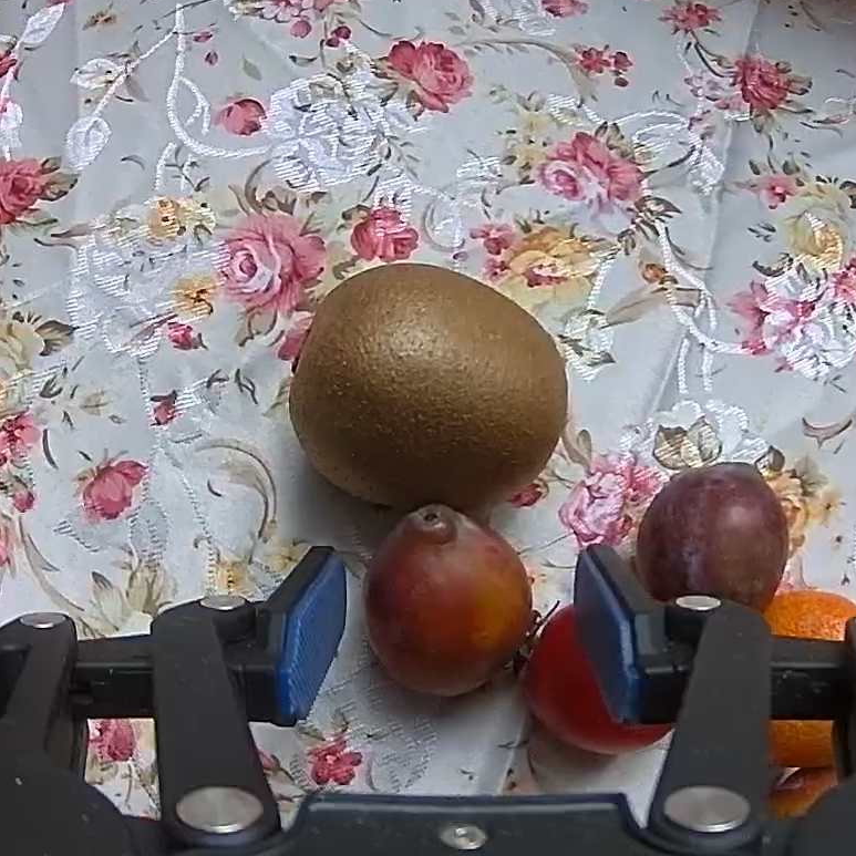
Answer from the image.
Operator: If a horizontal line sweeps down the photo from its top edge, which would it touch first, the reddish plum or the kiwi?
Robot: the kiwi
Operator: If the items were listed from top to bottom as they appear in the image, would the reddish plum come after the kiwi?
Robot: yes
